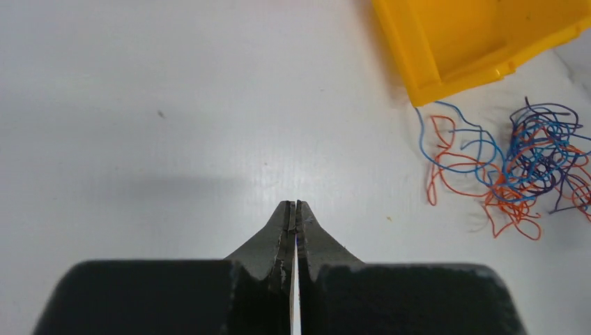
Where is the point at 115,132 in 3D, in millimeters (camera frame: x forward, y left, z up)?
(223, 135, 29)

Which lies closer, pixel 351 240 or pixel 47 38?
pixel 47 38

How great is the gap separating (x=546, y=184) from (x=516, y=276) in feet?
0.38

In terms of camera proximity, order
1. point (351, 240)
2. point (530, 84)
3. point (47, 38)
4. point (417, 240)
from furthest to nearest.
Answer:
point (530, 84), point (417, 240), point (351, 240), point (47, 38)

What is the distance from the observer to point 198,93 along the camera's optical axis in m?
0.24

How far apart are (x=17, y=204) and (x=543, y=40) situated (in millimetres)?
424

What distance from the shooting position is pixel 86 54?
8.53 inches

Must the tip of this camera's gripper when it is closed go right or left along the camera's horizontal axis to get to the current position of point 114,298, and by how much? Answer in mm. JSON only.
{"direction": "left", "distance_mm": 17}

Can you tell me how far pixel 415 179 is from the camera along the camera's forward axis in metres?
0.30

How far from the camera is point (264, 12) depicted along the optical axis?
0.834 ft

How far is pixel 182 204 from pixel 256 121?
0.09 metres

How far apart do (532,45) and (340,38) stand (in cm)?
15.8

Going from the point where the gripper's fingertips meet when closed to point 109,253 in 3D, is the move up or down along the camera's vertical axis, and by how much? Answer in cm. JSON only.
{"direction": "down", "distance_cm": 4.2}

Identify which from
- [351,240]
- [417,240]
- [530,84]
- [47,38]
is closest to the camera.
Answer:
[47,38]

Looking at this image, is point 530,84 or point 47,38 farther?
point 530,84

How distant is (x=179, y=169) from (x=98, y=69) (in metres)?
0.09

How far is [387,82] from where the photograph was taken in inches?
11.47

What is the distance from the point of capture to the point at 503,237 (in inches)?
13.39

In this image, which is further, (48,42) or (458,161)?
(458,161)

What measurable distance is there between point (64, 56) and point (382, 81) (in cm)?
26.0

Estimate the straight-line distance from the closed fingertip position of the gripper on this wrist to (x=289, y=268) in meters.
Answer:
0.08

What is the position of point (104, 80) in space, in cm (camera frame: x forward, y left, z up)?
(22.0, 14.2, 6.8)

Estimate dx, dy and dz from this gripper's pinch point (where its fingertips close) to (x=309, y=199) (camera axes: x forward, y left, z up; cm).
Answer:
(12.0, -1.3, -0.6)

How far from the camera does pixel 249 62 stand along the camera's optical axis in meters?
0.25

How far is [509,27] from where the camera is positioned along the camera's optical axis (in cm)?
32.0

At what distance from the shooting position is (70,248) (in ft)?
0.71

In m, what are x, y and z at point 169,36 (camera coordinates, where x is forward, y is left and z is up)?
(0.233, 0.099, 0.106)
